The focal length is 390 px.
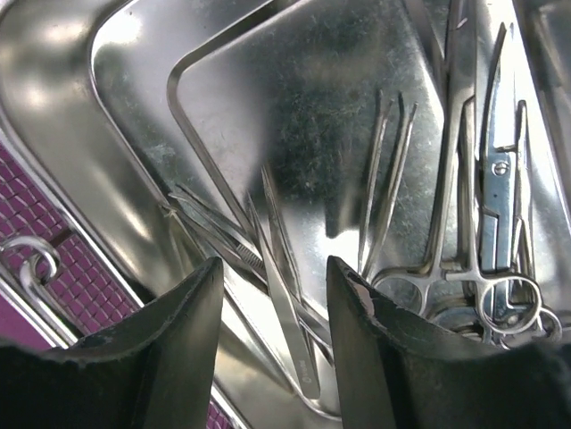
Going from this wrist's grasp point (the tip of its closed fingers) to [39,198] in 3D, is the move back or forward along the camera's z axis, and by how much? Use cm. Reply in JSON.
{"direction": "back", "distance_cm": 2.6}

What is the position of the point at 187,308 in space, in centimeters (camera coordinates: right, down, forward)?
(-2.4, 2.3, 9.2)

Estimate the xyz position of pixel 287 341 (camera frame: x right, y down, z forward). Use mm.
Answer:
(1, 64, 193)

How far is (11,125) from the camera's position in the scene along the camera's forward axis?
0.375ft

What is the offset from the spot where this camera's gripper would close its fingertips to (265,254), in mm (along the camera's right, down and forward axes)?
(-4, -1, 24)

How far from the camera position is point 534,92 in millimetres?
130

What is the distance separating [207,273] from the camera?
120 mm

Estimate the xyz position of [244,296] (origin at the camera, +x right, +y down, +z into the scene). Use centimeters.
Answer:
(-1.9, 3.9, 18.2)

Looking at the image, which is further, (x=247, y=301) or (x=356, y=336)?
(x=247, y=301)

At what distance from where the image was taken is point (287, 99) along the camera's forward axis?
0.143 meters

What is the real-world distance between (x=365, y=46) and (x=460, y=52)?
31 mm

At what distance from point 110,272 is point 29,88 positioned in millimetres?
66

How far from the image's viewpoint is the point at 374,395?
7.4 cm

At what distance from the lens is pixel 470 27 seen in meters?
0.125

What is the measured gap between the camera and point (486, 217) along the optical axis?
5.94 inches

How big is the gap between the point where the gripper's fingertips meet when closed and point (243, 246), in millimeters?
28

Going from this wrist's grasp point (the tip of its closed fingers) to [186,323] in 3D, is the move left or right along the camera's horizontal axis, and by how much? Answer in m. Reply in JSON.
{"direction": "left", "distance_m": 0.018}

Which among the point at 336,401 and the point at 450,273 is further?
the point at 336,401

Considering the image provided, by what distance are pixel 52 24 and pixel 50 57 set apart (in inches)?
0.42

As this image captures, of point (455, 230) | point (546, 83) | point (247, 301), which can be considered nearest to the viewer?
point (546, 83)

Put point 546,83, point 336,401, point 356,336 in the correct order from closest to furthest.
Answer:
1. point 356,336
2. point 546,83
3. point 336,401

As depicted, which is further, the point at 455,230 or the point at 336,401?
the point at 336,401

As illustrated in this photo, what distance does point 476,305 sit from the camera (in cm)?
16.3

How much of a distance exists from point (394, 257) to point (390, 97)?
2.60 inches

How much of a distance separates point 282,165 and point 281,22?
0.051 m

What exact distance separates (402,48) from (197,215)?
0.103 m

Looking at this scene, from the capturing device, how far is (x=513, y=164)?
141 millimetres
